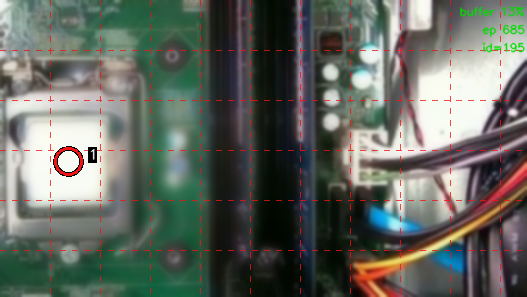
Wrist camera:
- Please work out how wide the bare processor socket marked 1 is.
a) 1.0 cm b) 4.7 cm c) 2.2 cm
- b)
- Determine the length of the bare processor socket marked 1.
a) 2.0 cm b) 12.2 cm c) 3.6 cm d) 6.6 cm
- d)
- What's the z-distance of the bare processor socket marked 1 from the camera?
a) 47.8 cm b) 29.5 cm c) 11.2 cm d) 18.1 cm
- d)
